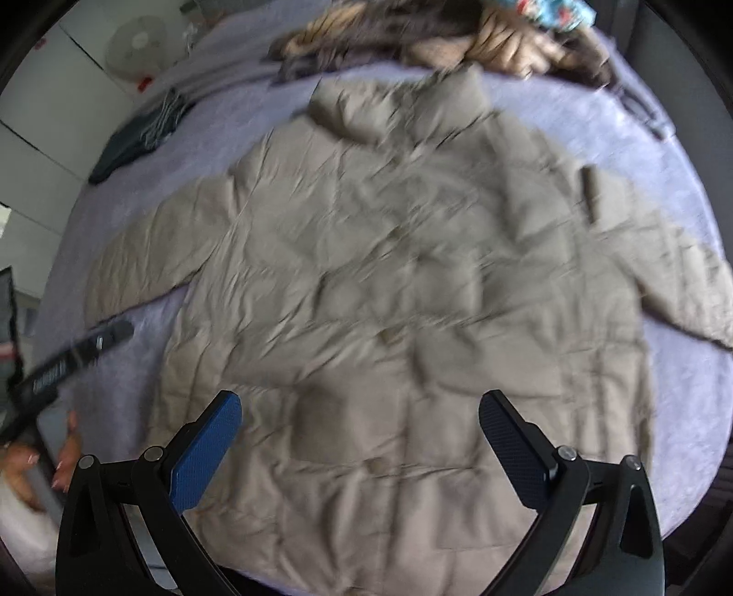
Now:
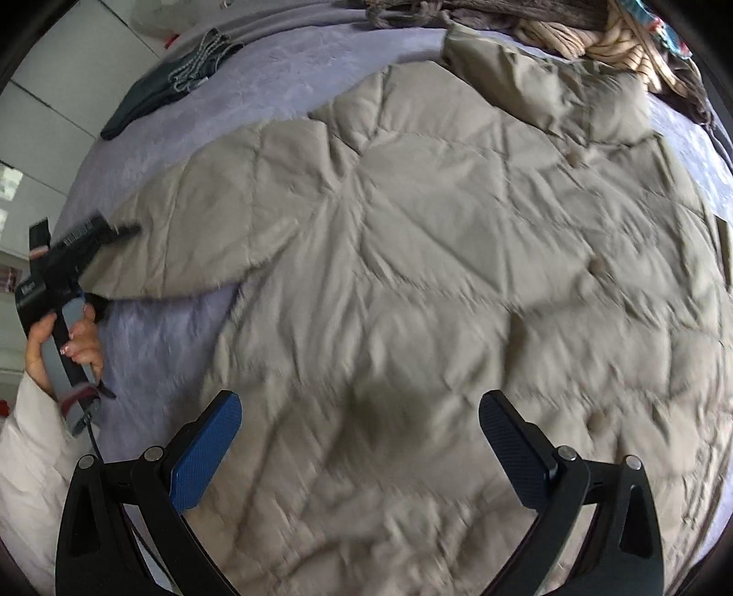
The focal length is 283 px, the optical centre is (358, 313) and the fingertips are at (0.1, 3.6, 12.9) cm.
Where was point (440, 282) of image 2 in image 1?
[282, 263]
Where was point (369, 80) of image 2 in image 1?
[259, 142]
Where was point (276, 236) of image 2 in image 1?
[205, 252]
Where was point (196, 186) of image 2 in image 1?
[163, 226]
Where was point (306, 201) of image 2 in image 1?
[220, 228]
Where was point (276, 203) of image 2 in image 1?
[205, 232]
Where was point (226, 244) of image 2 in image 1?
[180, 260]
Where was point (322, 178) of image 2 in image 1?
[228, 213]
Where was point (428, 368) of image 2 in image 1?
[270, 311]
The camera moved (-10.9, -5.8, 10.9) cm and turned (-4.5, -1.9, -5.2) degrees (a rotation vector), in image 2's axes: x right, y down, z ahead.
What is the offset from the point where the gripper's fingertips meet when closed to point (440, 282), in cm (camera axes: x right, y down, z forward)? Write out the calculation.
Same point in image 1: (282, 263)
Lens distortion: small
With the camera's turn undone = (282, 263) rotated by (4.5, 1.9, 5.2) degrees = (297, 234)
Disparity in x = 297 - 440 = -143 px
Pixels from centre = 297 - 358 = -61 px
Depth = (focal length × move right - pixels from centre × move ahead) / disparity = (283 × (-10.9) - (-61) × 10.9) / (-143) = (-3084.7 - (-664.9)) / (-143) = -2419.8 / (-143) = 16.9 cm
Right of the camera ≈ 5.1 cm
Down from the camera ≈ -1.9 cm
From the fingertips = (right, down, depth) - fingertips = (5.1, -1.9, 16.9) - (0.1, 3.6, 12.9) = (5.0, -5.5, 4.0) cm
If I closed now, would that point be between the fingertips? no
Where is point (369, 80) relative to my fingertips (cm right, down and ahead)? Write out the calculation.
Same point in image 1: (259, 142)
Lens distortion: too large to triangulate
Depth by eye ≈ 18.5 cm
Right of the camera ≈ 1.0 cm
Down from the camera ≈ -20.4 cm
From the fingertips = (right, down, depth) - fingertips = (1.0, -20.4, 18.5) - (0.1, 3.6, 12.9) = (0.9, -24.0, 5.6) cm
If I closed now, would that point be between the fingertips? no
